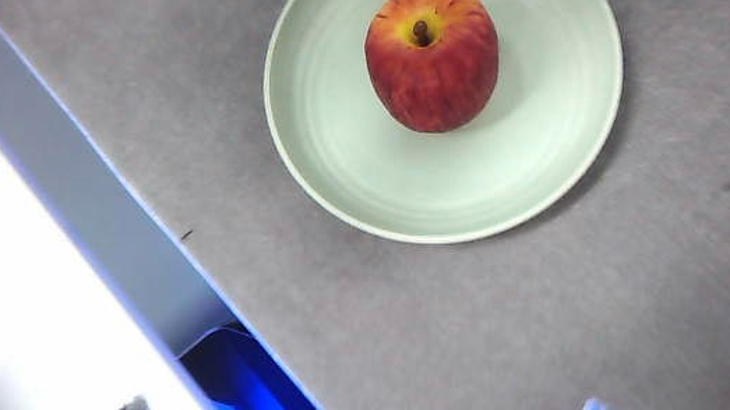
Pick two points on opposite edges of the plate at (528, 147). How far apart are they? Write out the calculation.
True size ~ 20.1 cm
Edge pixels: (264, 103), (620, 103)
Size in the image = 620 - 264 = 356 px
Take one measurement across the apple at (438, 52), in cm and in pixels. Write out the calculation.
True size ~ 6.6 cm
Edge pixels: (373, 86), (492, 26)
Size in the image = sqrt((492 - 373)**2 + (86 - 26)**2) = 133 px
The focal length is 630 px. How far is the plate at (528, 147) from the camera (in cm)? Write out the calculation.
Depth = focal length * true size / size in the image = 630 * 20.1 / 356 = 35.6 cm
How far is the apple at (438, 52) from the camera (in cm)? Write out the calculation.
Depth = focal length * true size / size in the image = 630 * 6.6 / 133 = 31.3 cm
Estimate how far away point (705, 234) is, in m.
0.350
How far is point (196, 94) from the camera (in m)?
0.402
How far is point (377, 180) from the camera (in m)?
0.379
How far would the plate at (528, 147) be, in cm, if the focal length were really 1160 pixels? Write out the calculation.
Depth = focal length * true size / size in the image = 1160 * 20.1 / 356 = 65.5 cm
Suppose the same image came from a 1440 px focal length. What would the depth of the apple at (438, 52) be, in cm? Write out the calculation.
Depth = focal length * true size / size in the image = 1440 * 6.6 / 133 = 71.5 cm
